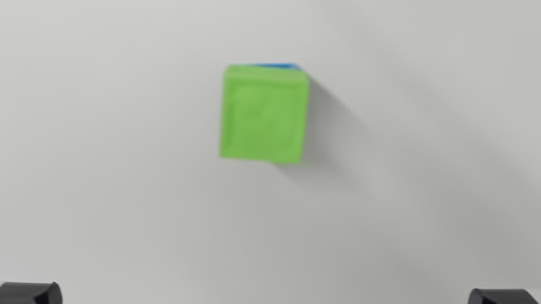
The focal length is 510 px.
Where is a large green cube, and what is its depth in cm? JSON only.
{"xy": [263, 98], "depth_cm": 31.6}
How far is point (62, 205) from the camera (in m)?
0.44
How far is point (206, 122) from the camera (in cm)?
42.6
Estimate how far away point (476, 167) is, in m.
0.44
